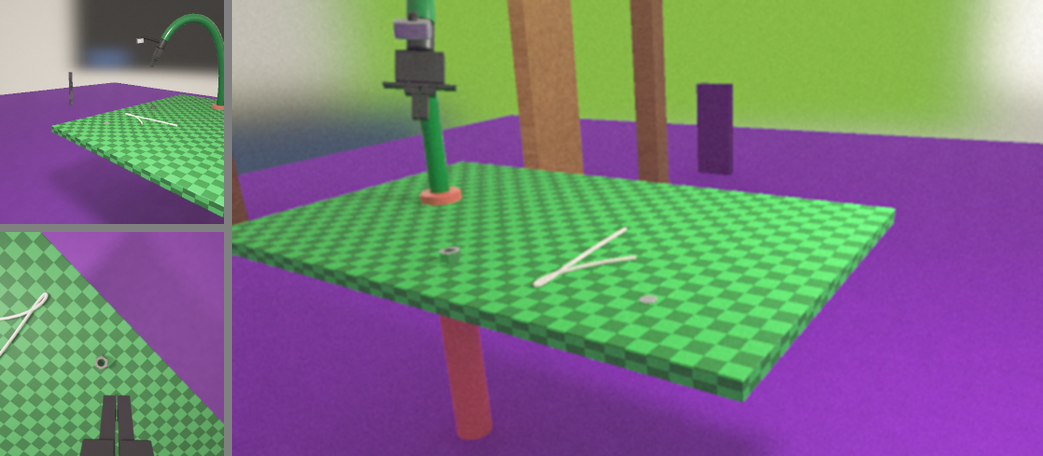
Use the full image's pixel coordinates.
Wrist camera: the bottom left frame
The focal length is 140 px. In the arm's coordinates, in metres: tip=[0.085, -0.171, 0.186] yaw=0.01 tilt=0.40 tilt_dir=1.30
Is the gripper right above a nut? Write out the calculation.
Nut: at (103, 365)
Going straight down, the gripper lands at: (105, 351)
Offset right in the picture ≈ -0.007 m
Offset up in the picture ≈ -0.035 m
Picture right, in the arm's axes = (cos(yaw), sin(yaw)) = (cos(0.01), sin(0.01)) = (1.000, 0.010)
Picture up, in the arm's axes = (-sin(yaw), cos(yaw)) = (-0.010, 1.000)
Move = offset right × picture right + offset up × picture up = -0.007 × (1.000, 0.010) + (-0.035) × (-0.010, 1.000) = (-0.007, -0.035) m
Goal = tip + move = (0.085, -0.171) + (-0.007, -0.035) = (0.078, -0.206) m
Distance to move = √((-0.007)² + (-0.035)²) = 0.036 m
Lined up (within 0.02 m)? 0.036 ≥ 0.02, so no
